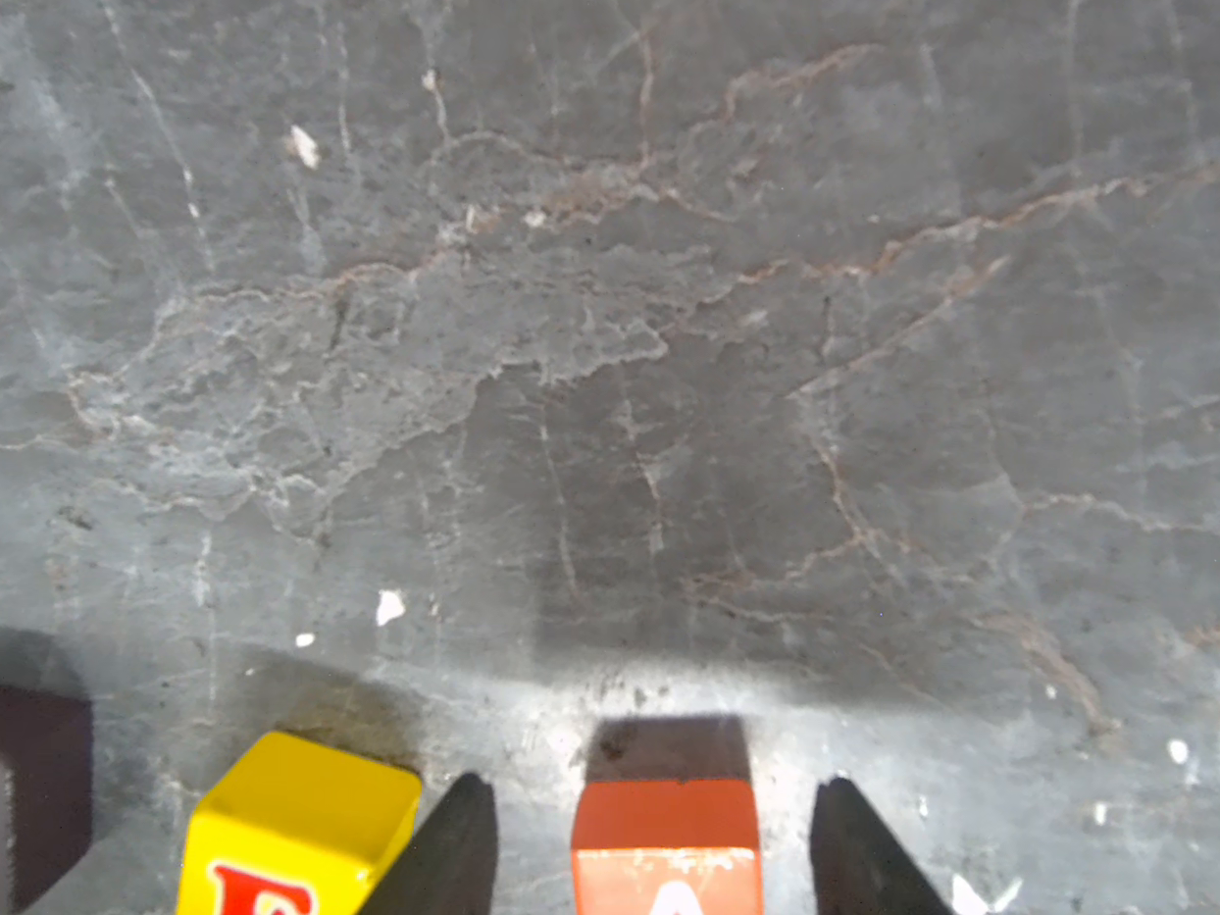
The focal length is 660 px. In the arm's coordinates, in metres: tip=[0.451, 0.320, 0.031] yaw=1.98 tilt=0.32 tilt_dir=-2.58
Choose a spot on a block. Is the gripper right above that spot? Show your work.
Block: at (667, 900)
Going straight down, the gripper lands at: (671, 737)
Error right in the picture ≈ 0.000 m
Error up in the picture ≈ -0.013 m
Picture right, in the arm's axes = (cos(yaw), sin(yaw)) = (cos(1.98), sin(1.98)) = (-0.398, 0.917)
Picture up, in the arm's axes = (-sin(yaw), cos(yaw)) = (-0.917, -0.398)
Move = error right × picture right + error up × picture up = 0.000 × (-0.398, 0.917) + (-0.013) × (-0.917, -0.398) = (0.012, 0.005) m
New position = tip + move = (0.451, 0.320) + (0.012, 0.005) = (0.463, 0.325) m
Length of the move = √(0.012² + 0.005²) = 0.013 m
Lined up (within 0.02 m)? 0.013 < 0.02, so yes
